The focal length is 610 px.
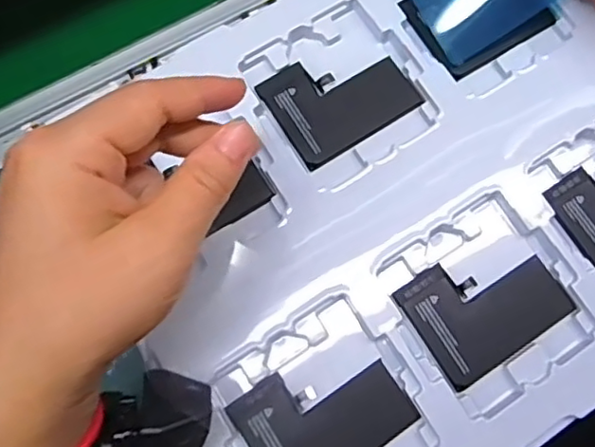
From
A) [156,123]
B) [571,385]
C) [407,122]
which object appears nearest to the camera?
[156,123]

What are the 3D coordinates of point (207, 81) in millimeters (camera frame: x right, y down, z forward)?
(-34, -56, 235)

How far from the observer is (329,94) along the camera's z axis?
34.2 centimetres

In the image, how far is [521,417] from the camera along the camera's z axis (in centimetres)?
29.3

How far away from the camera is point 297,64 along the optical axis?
0.346 meters

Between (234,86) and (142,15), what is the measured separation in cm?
43.8

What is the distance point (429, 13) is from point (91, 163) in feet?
0.775

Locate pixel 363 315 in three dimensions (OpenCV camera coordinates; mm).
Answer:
(35, 46, 309)

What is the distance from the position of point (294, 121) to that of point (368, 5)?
0.083 metres

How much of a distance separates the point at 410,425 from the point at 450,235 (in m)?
0.100

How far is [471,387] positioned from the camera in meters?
0.306

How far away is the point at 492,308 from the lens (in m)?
0.310

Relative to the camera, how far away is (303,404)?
0.309 m

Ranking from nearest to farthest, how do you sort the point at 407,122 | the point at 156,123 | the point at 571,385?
the point at 156,123, the point at 571,385, the point at 407,122

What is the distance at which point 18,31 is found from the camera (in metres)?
0.550

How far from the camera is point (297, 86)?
1.122 ft

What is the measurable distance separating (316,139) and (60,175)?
166mm

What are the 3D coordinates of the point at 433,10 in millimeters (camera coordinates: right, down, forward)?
(84, -129, 353)

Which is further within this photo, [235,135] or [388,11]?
[388,11]

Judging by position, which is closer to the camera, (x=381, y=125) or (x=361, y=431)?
(x=361, y=431)

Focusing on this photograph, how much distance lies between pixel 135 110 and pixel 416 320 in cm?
17.8

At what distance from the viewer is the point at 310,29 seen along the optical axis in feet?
1.133

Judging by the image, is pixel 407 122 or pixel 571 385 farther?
pixel 407 122
